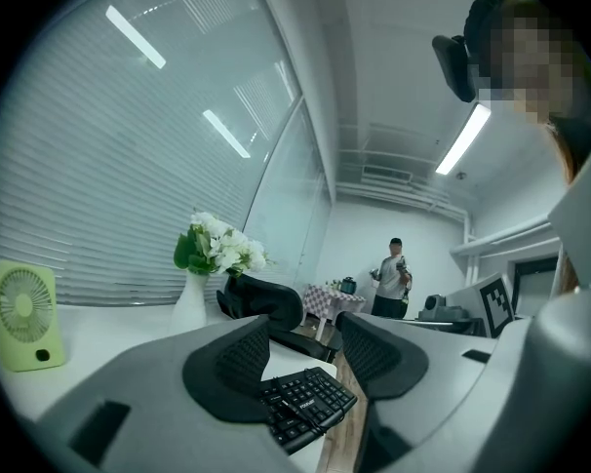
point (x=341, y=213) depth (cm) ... 247.6
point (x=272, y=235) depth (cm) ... 100.7
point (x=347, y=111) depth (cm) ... 140.2
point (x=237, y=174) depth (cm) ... 63.2
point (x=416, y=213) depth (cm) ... 206.4
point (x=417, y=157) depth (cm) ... 153.0
